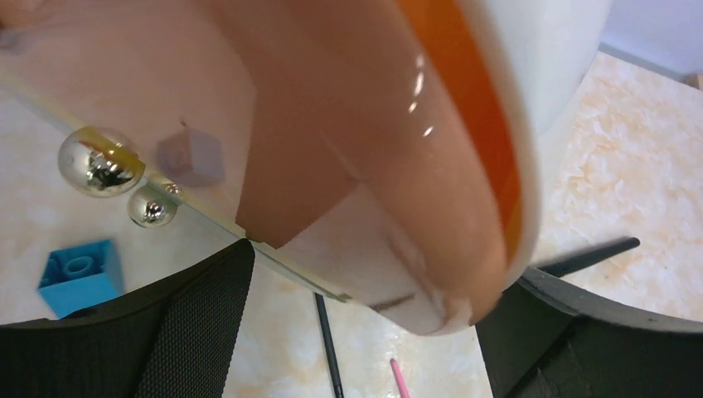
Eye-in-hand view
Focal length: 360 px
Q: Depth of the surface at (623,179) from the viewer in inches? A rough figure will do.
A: Depth: 15 inches.
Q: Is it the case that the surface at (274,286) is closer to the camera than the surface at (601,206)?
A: yes
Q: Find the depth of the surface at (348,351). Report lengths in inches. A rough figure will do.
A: 10 inches.
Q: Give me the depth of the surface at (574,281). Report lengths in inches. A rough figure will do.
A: I'd estimate 13 inches.
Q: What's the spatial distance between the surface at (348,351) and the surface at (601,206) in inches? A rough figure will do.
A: roughly 12 inches
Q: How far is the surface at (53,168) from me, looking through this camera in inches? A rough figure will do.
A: That's 9 inches.
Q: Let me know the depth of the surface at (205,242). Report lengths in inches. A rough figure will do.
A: The camera is 10 inches from the surface at (205,242).
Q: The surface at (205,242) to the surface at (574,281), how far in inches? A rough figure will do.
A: ~13 inches
